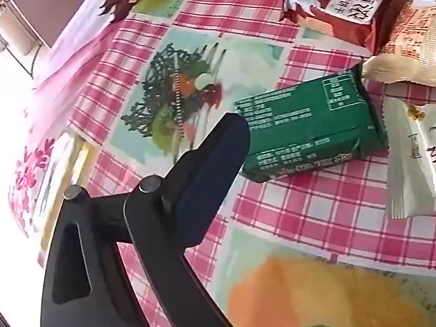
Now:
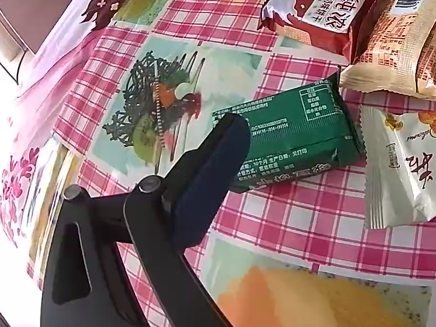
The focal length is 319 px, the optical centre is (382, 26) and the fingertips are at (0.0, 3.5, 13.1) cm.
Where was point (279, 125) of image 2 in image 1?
[302, 114]
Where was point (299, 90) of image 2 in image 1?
[321, 81]
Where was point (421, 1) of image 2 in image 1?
out of view
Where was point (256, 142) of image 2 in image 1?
[278, 132]
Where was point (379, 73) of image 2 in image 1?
[402, 64]
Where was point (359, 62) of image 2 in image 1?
[381, 53]
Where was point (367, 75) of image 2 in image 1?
[390, 66]
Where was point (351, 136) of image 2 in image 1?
[373, 126]
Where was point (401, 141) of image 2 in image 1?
[423, 131]
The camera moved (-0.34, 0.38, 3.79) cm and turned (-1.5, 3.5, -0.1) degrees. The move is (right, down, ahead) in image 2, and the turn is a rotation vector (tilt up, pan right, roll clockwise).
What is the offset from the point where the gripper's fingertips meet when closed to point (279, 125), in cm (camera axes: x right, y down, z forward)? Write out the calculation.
Same point in image 1: (302, 114)
Lens distortion: too large to triangulate
Depth ≈ 14.8 cm
Right of the camera ≈ -5.1 cm
Down from the camera ≈ 5.0 cm
From the fingertips = (right, down, depth) - fingertips = (-5.1, 5.0, 14.8) - (0.0, 3.5, 13.1) = (-5.1, 1.5, 1.7) cm
Would closing now pinch that exact spot? no
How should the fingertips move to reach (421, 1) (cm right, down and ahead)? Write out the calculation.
Same point in image 1: out of view, so can't triangulate
Depth ≈ 19.4 cm
Right of the camera = (x - centre x) · depth / focal length = (421 - 382) · 19.4 / 319 = 2.4 cm
Down from the camera = (y - centre y) · depth / focal length = (1 - 26) · 19.4 / 319 = -1.5 cm
From the fingertips = (right, down, depth) - fingertips = (2.4, -1.5, 19.4) - (0.0, 3.5, 13.1) = (2.4, -5.0, 6.3) cm
Would closing now pinch that exact spot? no
